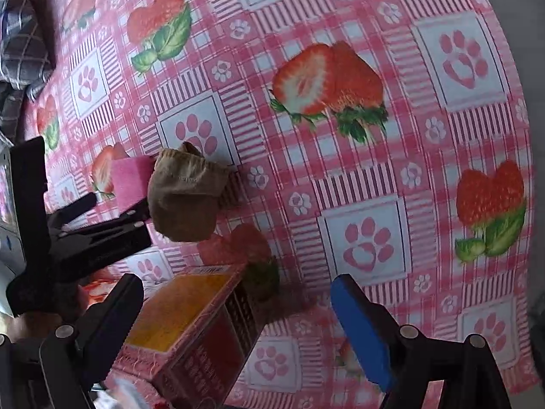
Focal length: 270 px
Q1. The gripper's maximum opening is 0.11 metres. Is the sock narrow enough to go between the fingers?
[A] Yes
[B] No
A1. A

Q2. Looking through the camera, how would the sponge near (130, 180) have to move, left/right, up/down and forward/back, to end up at the sock near (186, 198)?
[A] right 0.065 metres, down 0.018 metres, back 0.043 metres
[B] left 0.065 metres, down 0.018 metres, back 0.043 metres
A2. A

